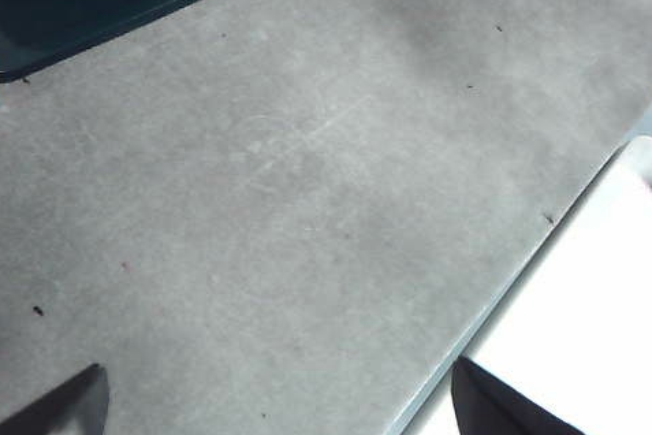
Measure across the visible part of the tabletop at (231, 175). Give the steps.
True span ≈ 26.0 cm
Edges: (130, 33), (407, 420)
Span in the image = √((407 - 130)² + (420 - 33)²) = 476 px
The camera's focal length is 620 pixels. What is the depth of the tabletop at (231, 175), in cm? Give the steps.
Depth = focal length × true span / span in the image = 620 × 26.0 / 476 = 33.9 cm
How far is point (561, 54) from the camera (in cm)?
49.3
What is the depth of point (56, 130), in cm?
31.4
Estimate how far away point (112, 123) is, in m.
0.327
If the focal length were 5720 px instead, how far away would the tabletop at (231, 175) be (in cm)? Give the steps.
Depth = focal length × true span / span in the image = 5720 × 26.0 / 476 = 312.4 cm
